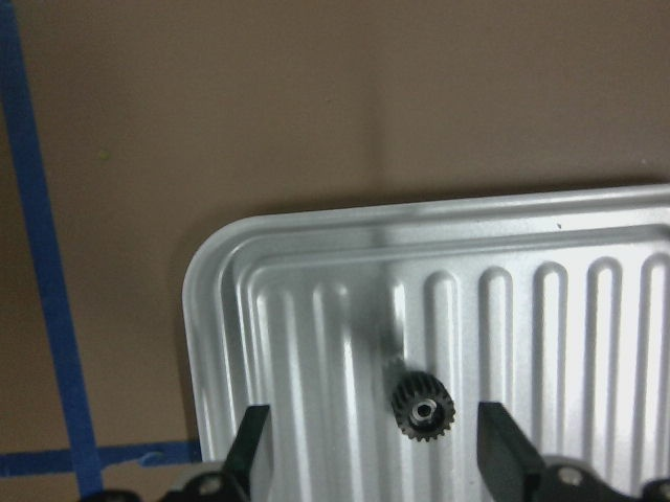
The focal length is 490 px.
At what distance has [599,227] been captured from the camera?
17.4 cm

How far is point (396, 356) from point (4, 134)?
0.155 metres

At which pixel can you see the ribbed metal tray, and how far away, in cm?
(315,303), 17.5 cm

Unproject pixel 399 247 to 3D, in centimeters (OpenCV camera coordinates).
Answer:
(2.2, -0.1, 17.2)

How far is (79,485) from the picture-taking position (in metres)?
0.186

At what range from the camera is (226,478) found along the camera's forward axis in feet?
0.364

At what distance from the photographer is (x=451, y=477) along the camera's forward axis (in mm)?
190

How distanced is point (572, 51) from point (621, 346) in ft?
0.356

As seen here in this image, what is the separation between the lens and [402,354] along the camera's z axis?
0.180m

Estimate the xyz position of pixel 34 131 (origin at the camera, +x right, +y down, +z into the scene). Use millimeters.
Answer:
(-102, -40, 162)

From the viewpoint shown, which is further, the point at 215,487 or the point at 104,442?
the point at 104,442

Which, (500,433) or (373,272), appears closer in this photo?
(500,433)

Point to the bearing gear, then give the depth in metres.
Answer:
[421, 409], 0.177 metres

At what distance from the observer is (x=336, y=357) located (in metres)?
0.179

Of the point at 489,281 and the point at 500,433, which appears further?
the point at 489,281

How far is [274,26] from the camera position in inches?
6.28

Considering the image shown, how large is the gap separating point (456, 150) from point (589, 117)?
48 mm

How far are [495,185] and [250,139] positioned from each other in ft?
0.285

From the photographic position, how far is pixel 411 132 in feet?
0.549
